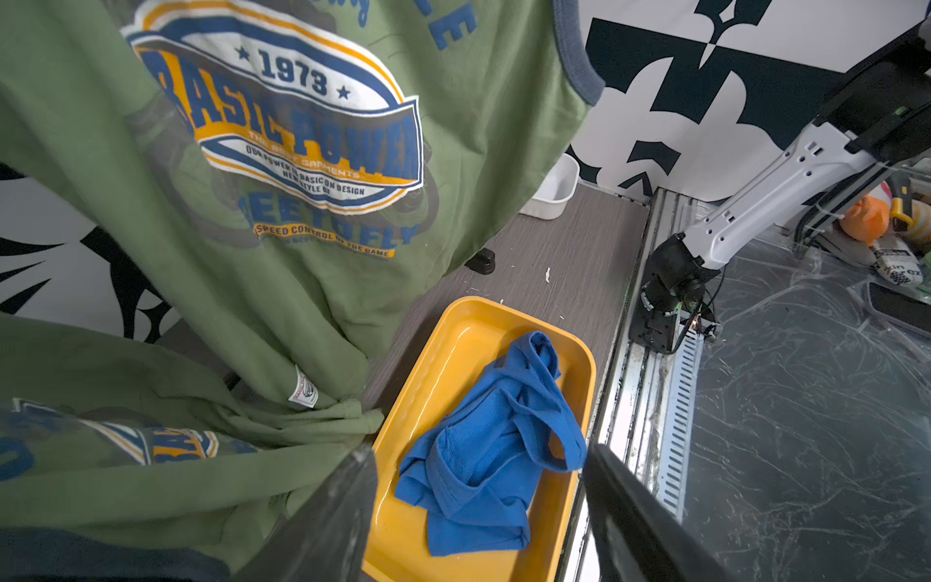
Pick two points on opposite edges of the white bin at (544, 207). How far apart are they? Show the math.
Physical size ≈ 15.9 cm
Opposite edges: (536, 217), (577, 162)
Apparent size = √((577 - 536)² + (217 - 162)²) = 69 px
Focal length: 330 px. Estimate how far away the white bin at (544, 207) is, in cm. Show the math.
Depth = focal length · physical size / apparent size = 330 · 15.9 / 69 = 76.0 cm
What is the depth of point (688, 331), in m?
0.596
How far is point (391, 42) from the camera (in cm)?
19.2
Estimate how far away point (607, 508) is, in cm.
7.5
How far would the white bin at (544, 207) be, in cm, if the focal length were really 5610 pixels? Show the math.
Depth = focal length · physical size / apparent size = 5610 · 15.9 / 69 = 1292.7 cm
